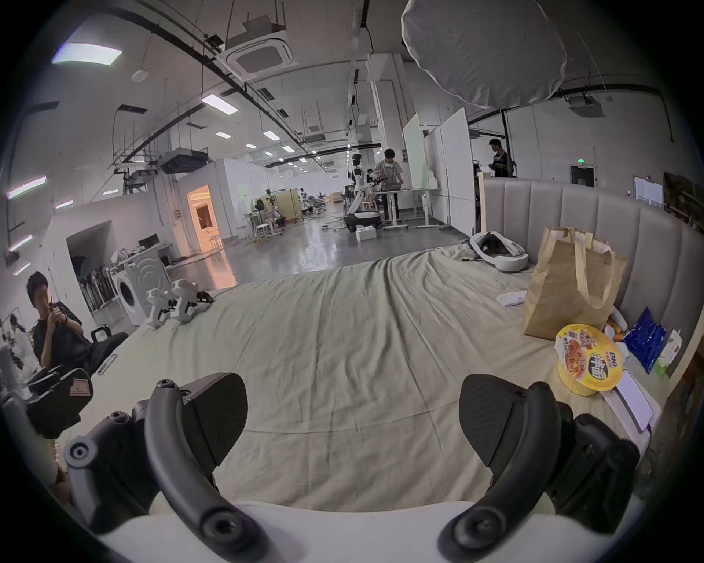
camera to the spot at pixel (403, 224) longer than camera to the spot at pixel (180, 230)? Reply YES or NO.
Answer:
NO
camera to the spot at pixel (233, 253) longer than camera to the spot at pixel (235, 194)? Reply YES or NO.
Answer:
NO
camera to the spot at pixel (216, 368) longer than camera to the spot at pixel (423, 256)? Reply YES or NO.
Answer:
NO
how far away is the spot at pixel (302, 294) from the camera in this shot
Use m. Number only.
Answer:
0.78
